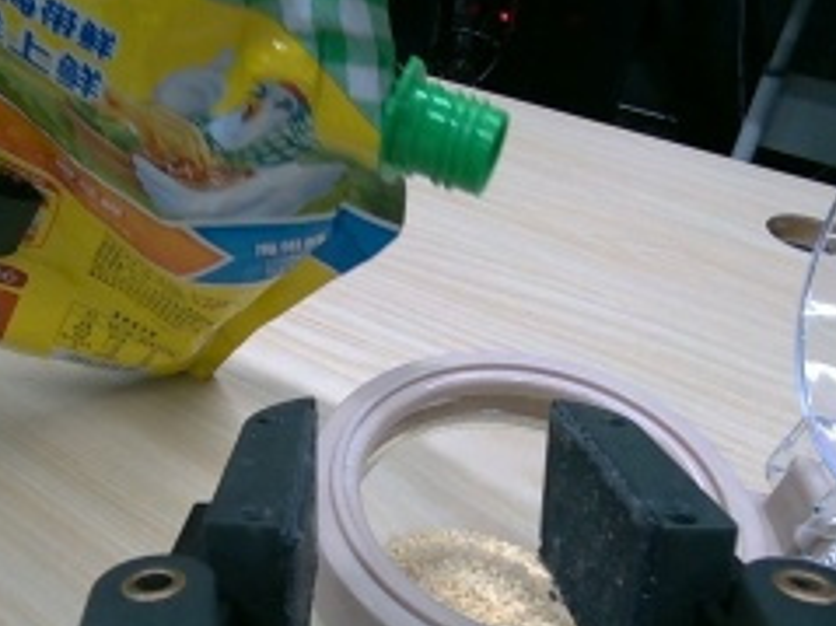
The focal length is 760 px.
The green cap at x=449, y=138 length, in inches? 1.1 in, roughly.
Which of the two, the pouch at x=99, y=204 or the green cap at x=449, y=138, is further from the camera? That would be the pouch.
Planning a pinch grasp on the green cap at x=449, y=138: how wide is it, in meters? Maybe 0.019 m.
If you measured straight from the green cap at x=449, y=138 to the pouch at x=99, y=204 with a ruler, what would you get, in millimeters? That's roughly 97 mm.
